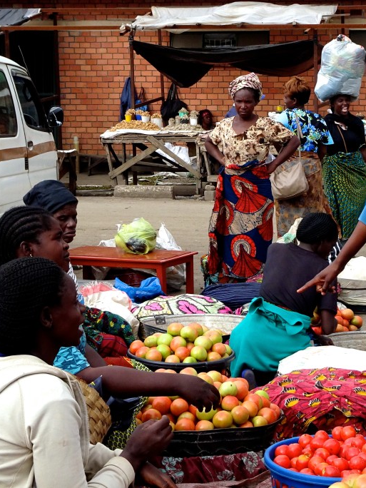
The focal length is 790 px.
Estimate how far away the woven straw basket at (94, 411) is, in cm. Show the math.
Edges: (82, 380), (96, 443)
True size ~ 22.6 cm
Apparent size = sqrt((96 - 82)**2 + (443 - 380)**2) = 65 px
Distance = focal length * true size / apparent size = 790 * 22.6 / 65 = 274.7 cm
